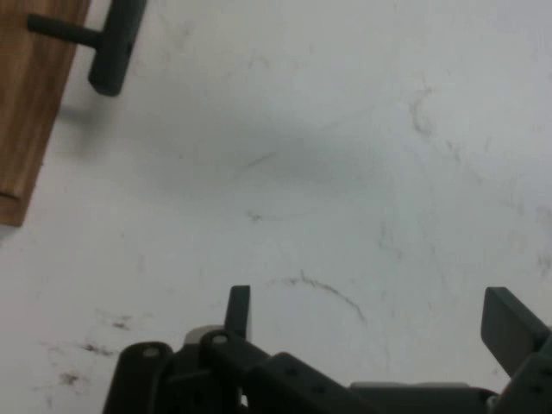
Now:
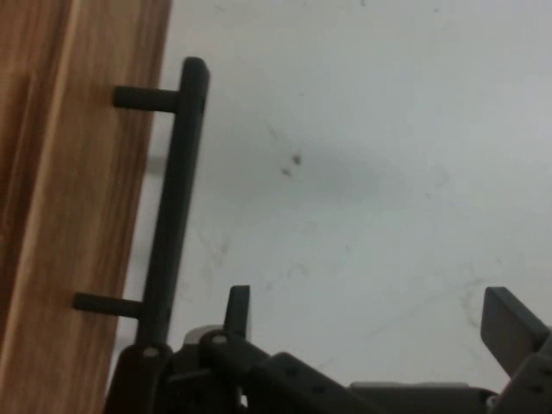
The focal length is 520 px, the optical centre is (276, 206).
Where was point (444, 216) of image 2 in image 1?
[404, 31]
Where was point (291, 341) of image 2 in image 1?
[243, 130]
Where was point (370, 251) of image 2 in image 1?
[331, 55]
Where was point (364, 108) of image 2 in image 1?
out of view
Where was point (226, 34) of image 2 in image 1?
out of view
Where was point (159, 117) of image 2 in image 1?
out of view
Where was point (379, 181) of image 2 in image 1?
out of view
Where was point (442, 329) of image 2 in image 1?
[387, 131]
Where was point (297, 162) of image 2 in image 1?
out of view
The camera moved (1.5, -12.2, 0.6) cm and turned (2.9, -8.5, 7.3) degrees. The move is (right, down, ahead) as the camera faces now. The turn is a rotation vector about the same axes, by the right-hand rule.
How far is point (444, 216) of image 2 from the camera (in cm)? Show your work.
In image 1: (404, 31)
Lens distortion: small
With the camera's turn undone = (404, 31) rotated by (-2.9, 8.5, -7.3) degrees = (464, 32)
Parallax in y = 32 - 216 = -184 px
Pixels from centre = 32 - 206 = -174 px
Depth = (focal length · move down - pixels from centre · move ahead) / parallax = (520 · (-12.2) - (-174) · 0.6) / (-184) = (-6344 - (-104.4)) / (-184) = -6239.6 / (-184) = 33.9 cm
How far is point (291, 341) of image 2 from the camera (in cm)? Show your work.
In image 1: (243, 130)
Lens distortion: small
With the camera's turn undone = (243, 130) rotated by (-2.9, 8.5, -7.3) degrees = (312, 157)
Parallax in y = 157 - 341 = -184 px
Pixels from centre = 157 - 206 = -49 px
Depth = (focal length · move down - pixels from centre · move ahead) / parallax = (520 · (-12.2) - (-49) · 0.6) / (-184) = (-6344 - (-29.4)) / (-184) = -6314.6 / (-184) = 34.3 cm
